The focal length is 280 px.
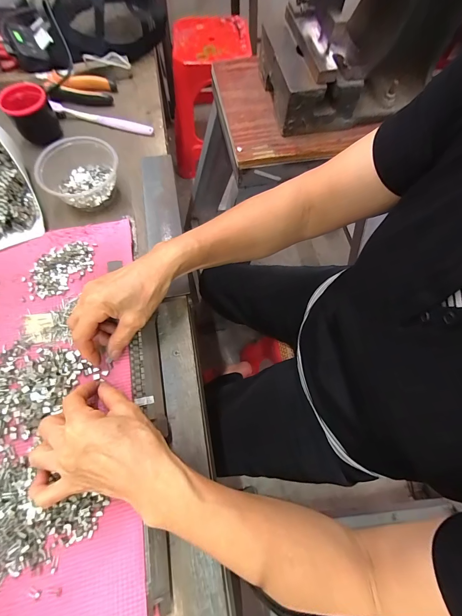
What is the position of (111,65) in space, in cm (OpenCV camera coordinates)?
(-21.0, -42.6, 49.7)

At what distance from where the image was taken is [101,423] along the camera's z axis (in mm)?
242

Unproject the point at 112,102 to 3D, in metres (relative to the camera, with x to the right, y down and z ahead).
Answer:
(-0.208, -0.362, 0.498)

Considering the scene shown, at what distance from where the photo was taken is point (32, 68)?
1.602 ft

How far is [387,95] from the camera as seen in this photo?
1.701 ft

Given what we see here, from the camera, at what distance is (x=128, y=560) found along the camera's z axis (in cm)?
26.3

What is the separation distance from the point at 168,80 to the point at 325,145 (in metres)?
1.527

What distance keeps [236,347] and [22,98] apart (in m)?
0.849

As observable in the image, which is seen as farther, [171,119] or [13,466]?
[171,119]

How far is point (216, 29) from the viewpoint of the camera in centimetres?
104.5

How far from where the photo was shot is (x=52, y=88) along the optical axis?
18.88 inches

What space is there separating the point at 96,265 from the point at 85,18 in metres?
0.528

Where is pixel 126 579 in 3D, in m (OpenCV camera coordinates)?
(-0.095, 0.248, 0.259)

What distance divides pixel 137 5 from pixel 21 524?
0.910m

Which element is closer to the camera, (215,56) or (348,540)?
(348,540)

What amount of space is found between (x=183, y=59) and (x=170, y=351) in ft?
3.812

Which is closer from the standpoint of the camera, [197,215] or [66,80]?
[66,80]

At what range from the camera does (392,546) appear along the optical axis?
0.731ft

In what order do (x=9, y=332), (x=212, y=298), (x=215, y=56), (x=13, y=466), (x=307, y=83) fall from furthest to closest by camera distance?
(x=215, y=56) → (x=212, y=298) → (x=307, y=83) → (x=9, y=332) → (x=13, y=466)

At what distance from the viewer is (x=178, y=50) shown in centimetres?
102.1

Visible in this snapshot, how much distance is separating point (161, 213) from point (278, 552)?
0.406 m

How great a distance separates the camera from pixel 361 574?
8.56 inches

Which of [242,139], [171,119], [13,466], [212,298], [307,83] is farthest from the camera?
[171,119]
